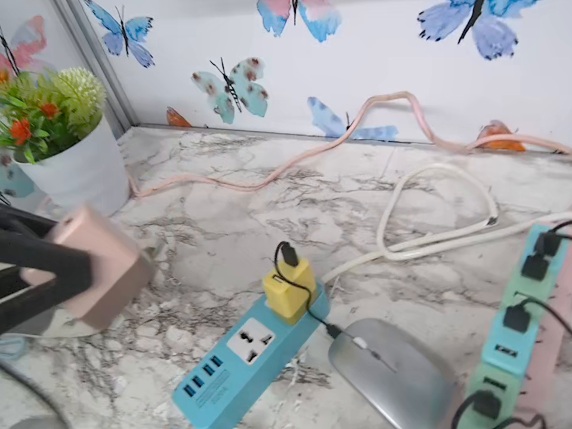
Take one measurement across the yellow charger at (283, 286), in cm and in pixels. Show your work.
Real size ≈ 4.6 cm
Edge pixels: (267, 303), (308, 262)
Apparent size = √((308 - 267)² + (303 - 262)²) = 58 px
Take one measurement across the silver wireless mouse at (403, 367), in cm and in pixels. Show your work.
Real size ≈ 6.6 cm
Edge pixels: (369, 403), (426, 345)
Apparent size = √((426 - 369)² + (403 - 345)²) = 81 px
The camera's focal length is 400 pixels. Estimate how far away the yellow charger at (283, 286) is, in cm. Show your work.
Distance = focal length × real size / apparent size = 400 × 4.6 / 58 = 31.7 cm
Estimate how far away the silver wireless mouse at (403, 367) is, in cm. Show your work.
Distance = focal length × real size / apparent size = 400 × 6.6 / 81 = 32.6 cm
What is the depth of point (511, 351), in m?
0.251
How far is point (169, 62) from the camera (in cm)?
67.8
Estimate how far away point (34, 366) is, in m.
0.433
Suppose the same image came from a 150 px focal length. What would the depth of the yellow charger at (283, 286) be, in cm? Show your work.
Distance = focal length × real size / apparent size = 150 × 4.6 / 58 = 11.9 cm
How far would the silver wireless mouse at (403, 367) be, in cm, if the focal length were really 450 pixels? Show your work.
Distance = focal length × real size / apparent size = 450 × 6.6 / 81 = 36.7 cm
